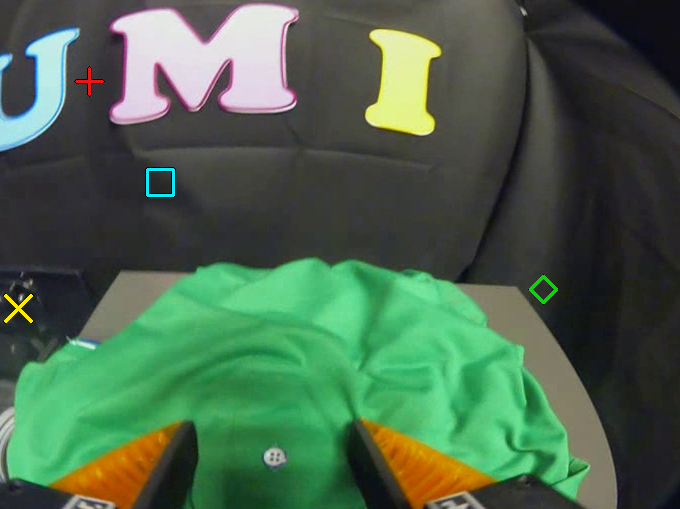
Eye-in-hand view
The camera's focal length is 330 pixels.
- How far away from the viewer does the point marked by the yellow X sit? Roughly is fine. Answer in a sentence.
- Seen from the camera, the point marked by the yellow X lies at a depth of 9 in.
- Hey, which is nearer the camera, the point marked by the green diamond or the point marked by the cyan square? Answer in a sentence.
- Comparing the point marked by the green diamond with the point marked by the cyan square, the nearer to the camera is the point marked by the cyan square.
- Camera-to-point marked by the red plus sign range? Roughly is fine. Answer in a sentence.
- The point marked by the red plus sign is at a depth of 16 in.
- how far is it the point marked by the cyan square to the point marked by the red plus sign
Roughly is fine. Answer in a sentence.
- The segment joining the point marked by the cyan square and the point marked by the red plus sign has a length of 12 in.
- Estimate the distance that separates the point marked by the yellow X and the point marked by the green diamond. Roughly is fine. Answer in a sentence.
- A straight line from the point marked by the yellow X to the point marked by the green diamond would be 38 in long.
